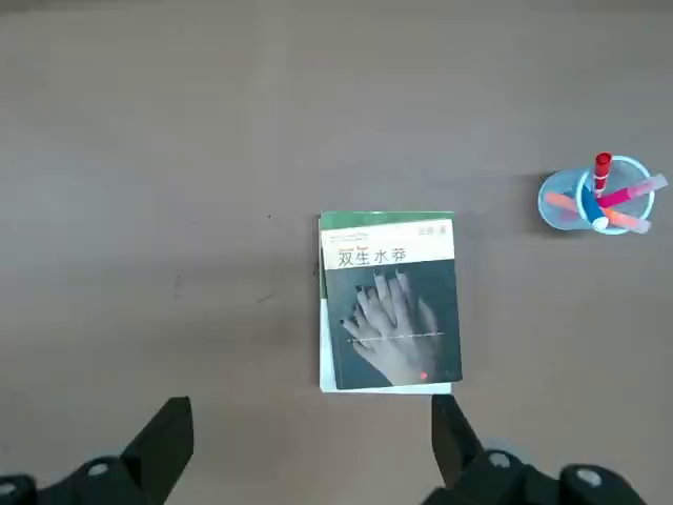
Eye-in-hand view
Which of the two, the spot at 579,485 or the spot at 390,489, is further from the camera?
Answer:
The spot at 390,489.
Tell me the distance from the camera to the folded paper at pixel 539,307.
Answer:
I can't spot any folded paper.
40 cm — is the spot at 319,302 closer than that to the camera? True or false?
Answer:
False.
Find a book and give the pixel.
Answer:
398,316
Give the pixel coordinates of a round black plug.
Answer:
There isn't a round black plug in this view.
